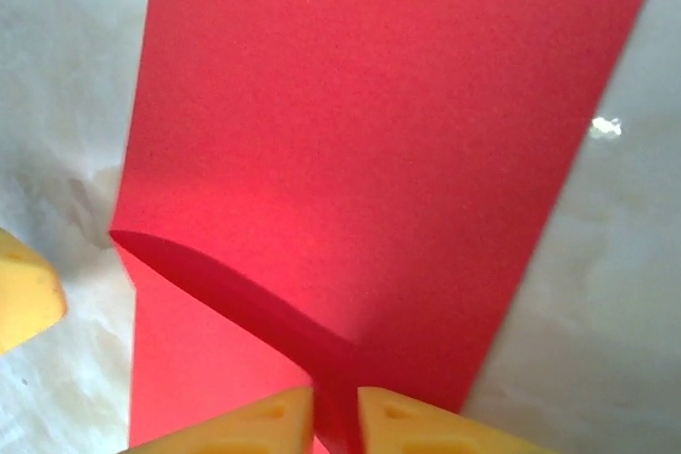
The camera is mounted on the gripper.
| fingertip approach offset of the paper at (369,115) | 1.4 cm. |
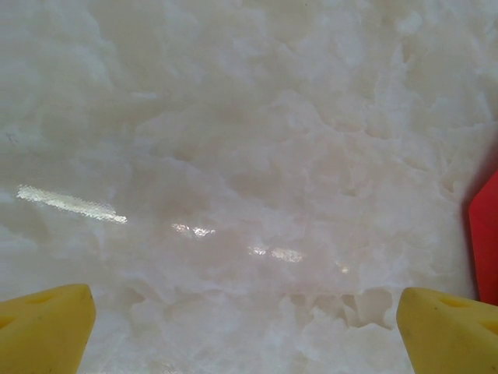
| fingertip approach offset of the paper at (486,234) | 10.9 cm. |
